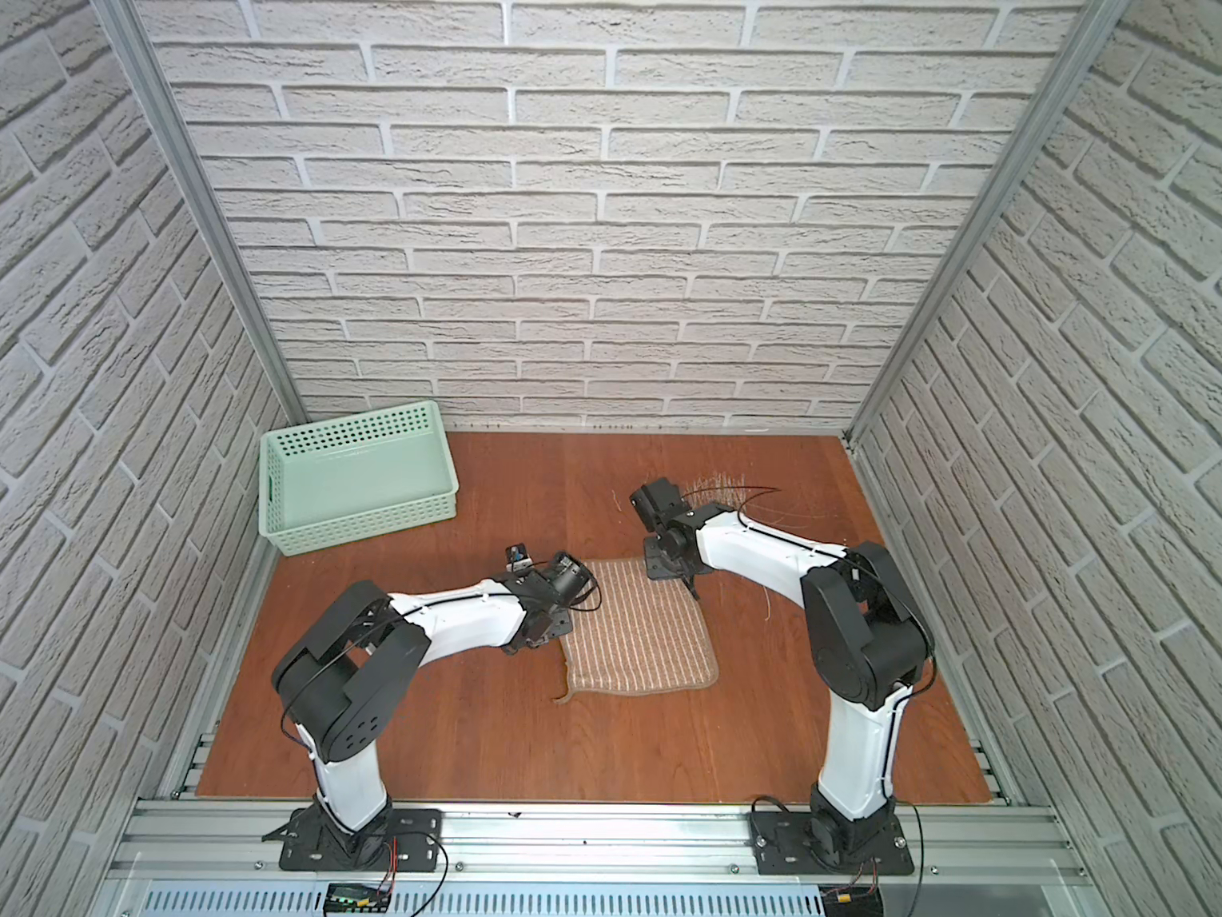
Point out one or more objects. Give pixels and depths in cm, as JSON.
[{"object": "aluminium mounting rail", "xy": [603, 855], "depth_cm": 75.4}, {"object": "mint green perforated plastic basket", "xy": [380, 472], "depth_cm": 117.9}]
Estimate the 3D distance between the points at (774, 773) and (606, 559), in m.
0.41
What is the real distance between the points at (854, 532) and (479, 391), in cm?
77.7
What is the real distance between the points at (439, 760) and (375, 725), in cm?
38.0
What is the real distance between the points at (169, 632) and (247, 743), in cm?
19.5
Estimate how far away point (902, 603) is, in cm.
54.0
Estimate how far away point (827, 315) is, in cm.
105.9
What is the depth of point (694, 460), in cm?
119.1
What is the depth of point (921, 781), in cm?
81.0
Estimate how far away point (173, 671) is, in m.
0.85
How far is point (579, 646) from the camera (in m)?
0.93
